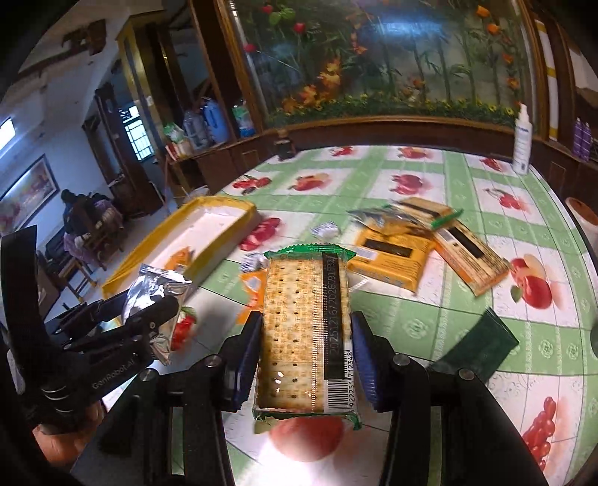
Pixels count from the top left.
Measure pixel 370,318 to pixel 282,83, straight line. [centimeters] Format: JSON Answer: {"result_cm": 150.9}
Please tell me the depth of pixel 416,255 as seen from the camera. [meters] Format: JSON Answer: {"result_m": 0.225}
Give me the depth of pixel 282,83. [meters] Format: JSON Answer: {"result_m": 1.149}
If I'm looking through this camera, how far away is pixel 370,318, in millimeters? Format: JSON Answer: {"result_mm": 208}
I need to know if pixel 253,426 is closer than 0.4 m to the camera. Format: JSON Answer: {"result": true}
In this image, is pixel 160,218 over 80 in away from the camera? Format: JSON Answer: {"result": true}
